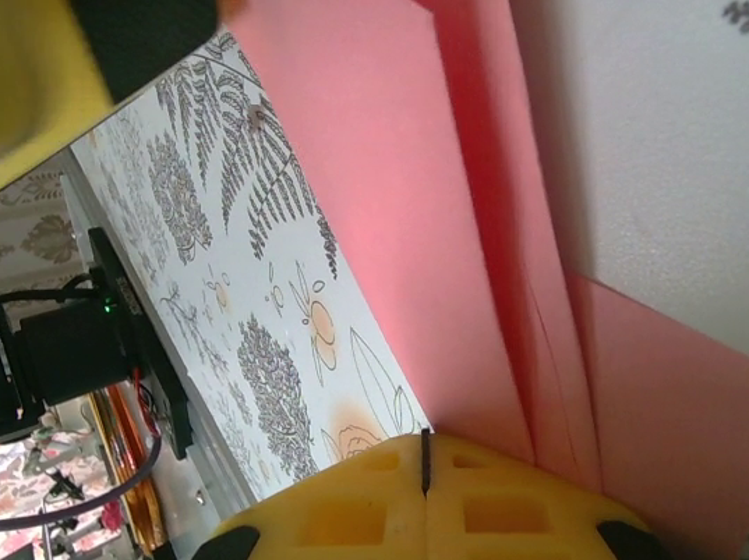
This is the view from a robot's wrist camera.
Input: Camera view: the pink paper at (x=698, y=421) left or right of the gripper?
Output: Looks like right.
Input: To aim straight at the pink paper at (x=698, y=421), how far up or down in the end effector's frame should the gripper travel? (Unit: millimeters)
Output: 33 millimeters up relative to the gripper axis.
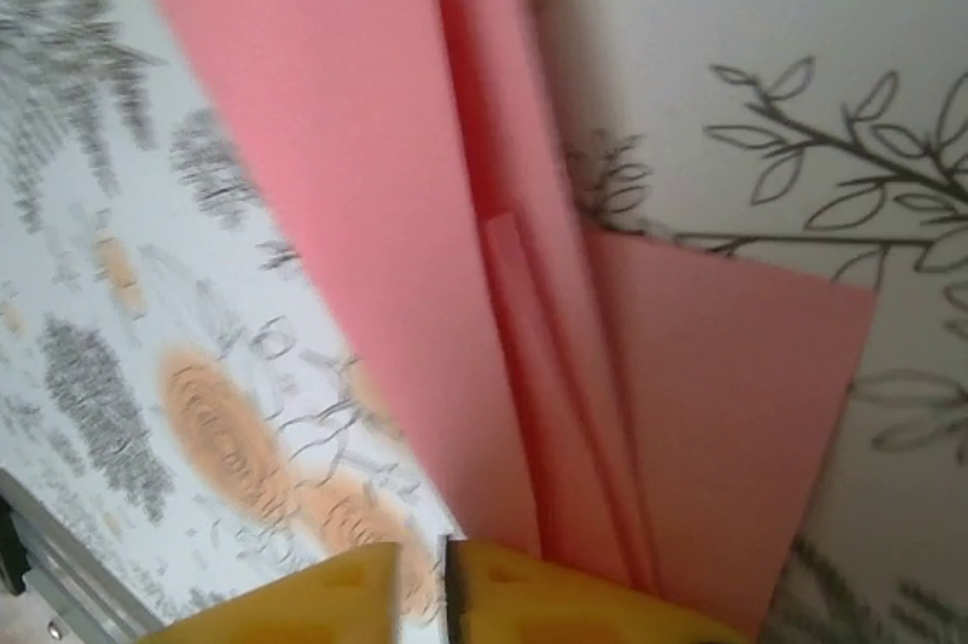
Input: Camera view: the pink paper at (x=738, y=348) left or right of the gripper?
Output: Looks like right.
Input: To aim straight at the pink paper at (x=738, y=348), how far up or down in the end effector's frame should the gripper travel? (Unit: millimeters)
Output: 42 millimeters up relative to the gripper axis.
